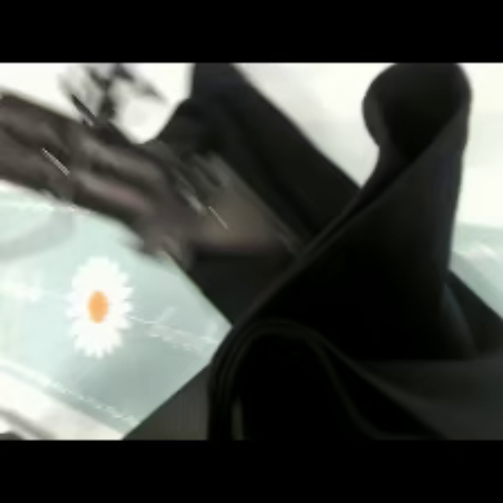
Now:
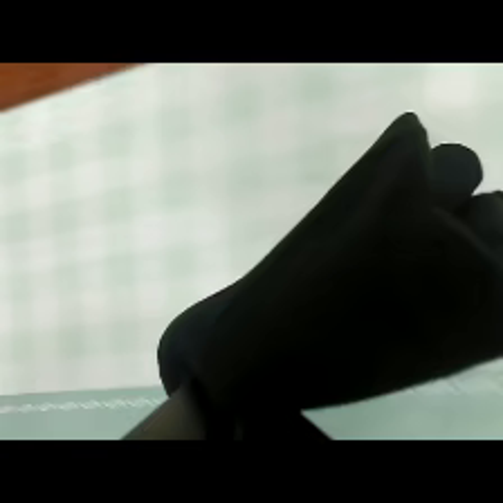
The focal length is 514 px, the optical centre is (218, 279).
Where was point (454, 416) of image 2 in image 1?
out of view
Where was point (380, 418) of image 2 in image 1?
out of view
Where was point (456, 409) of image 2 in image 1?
out of view
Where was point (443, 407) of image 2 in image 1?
out of view
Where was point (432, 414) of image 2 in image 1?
out of view
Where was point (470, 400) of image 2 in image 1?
out of view
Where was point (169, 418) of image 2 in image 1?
on the gripper
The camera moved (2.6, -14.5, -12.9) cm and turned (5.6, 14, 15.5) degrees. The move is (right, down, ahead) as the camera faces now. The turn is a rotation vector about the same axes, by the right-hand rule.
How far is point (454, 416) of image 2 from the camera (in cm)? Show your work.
Same point in image 1: out of view, so can't triangulate
Depth ≈ 45.7 cm
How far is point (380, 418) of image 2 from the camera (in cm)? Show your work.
Same point in image 1: out of view, so can't triangulate
Depth ≈ 48.3 cm
